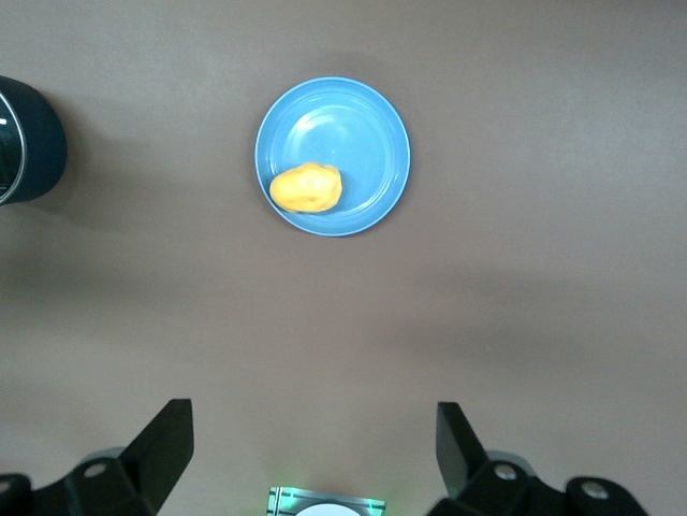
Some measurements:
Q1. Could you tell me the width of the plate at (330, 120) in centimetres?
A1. roughly 19.9 cm

